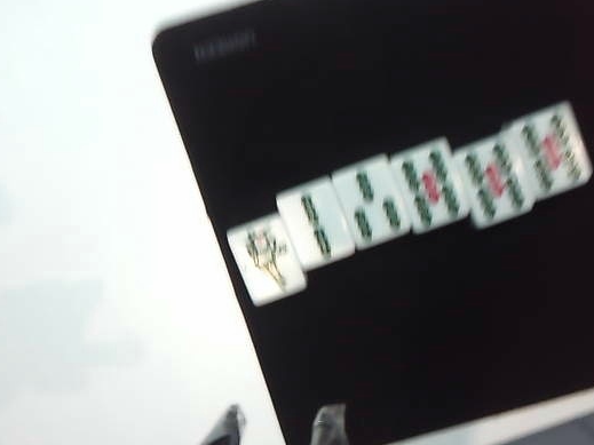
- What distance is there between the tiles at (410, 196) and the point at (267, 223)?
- 8.0 cm
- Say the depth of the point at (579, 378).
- 30.4 cm
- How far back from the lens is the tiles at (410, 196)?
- 27.9 cm
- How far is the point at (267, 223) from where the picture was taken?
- 28.8 cm
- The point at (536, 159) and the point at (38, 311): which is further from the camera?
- the point at (38, 311)
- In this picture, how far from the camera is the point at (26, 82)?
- 31.6 cm
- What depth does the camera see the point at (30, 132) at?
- 31.8 cm
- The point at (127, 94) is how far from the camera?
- 31.2 cm
